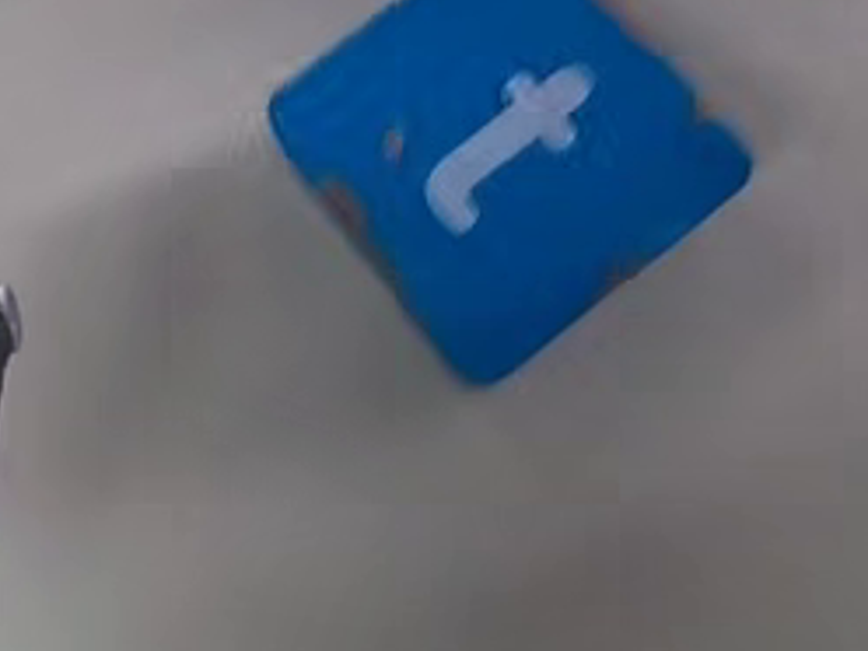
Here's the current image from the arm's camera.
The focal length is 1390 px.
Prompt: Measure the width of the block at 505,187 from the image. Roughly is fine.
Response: 1 in.

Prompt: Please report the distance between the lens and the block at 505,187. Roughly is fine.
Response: 4 in.

